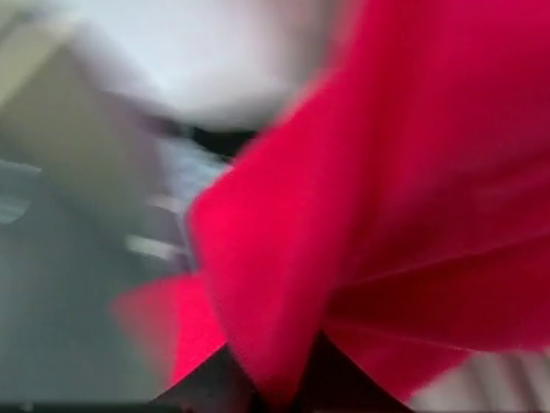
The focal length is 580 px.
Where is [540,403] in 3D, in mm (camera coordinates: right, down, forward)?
(111, 82, 233)

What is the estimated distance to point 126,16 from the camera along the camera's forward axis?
14.3 centimetres

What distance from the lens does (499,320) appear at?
157 millimetres

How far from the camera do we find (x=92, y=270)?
331 millimetres

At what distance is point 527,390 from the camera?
0.775 ft

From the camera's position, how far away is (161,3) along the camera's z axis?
0.459 ft

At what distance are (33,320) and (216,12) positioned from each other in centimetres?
25.5

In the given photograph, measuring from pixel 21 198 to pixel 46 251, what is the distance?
44 millimetres

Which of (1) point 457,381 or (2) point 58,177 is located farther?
(2) point 58,177

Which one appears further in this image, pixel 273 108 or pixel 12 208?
pixel 12 208

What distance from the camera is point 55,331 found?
1.070 feet

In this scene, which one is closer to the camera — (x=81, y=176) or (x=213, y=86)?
(x=213, y=86)

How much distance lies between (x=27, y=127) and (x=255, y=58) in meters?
0.28

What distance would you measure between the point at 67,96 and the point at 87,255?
0.366 feet

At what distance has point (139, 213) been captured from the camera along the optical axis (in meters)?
0.33

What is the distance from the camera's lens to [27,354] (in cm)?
32.7

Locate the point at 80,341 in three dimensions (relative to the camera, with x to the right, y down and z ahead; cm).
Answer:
(-10.8, 7.5, 31.9)

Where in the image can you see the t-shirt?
(519,132)
